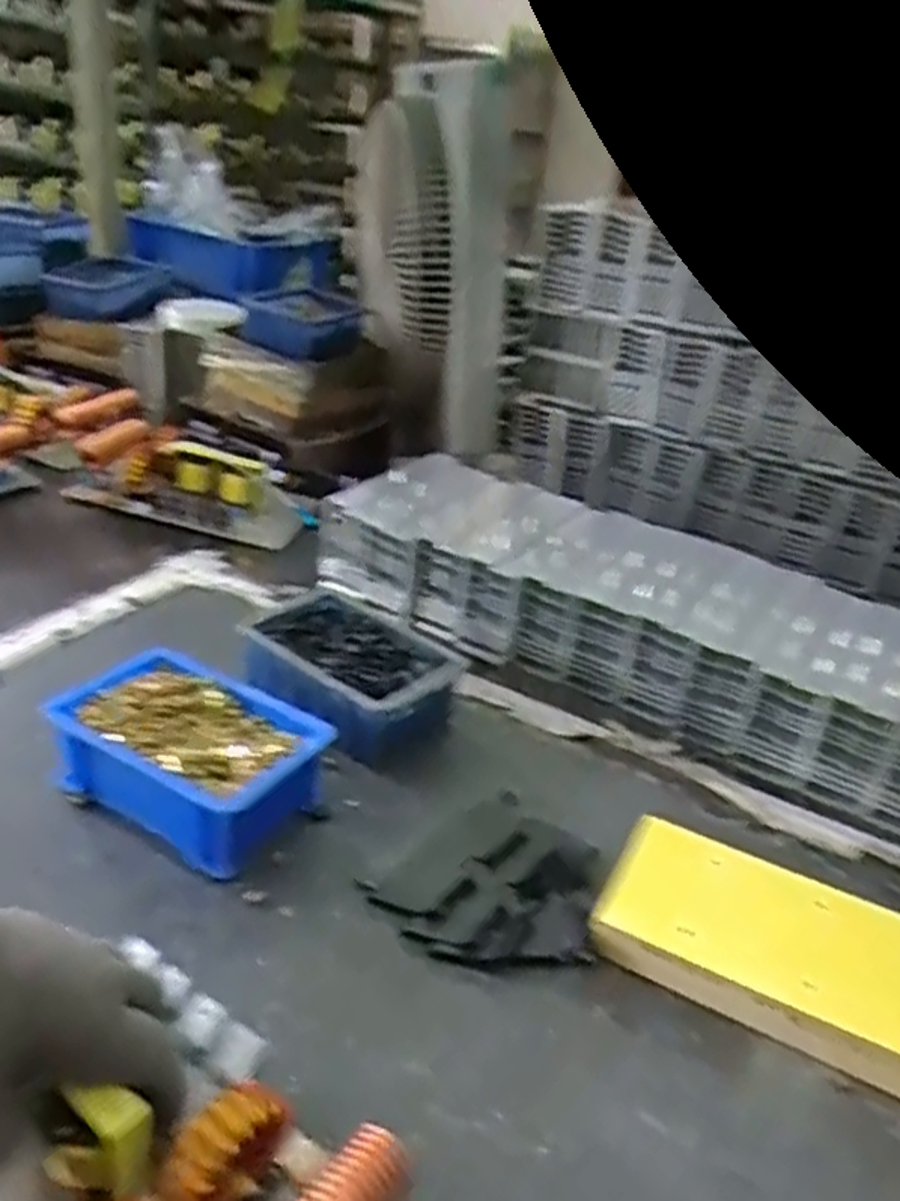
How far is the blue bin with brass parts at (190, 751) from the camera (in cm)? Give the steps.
Edge pixels: (69, 690), (311, 811)
Actual size ≈ 16.1 cm
Apparent size = sqrt((311 - 69)^2 + (811 - 690)^2) = 271 px
Focal length ≈ 950 px
Distance = focal length * actual size / apparent size = 950 * 16.1 / 271 = 56.4 cm
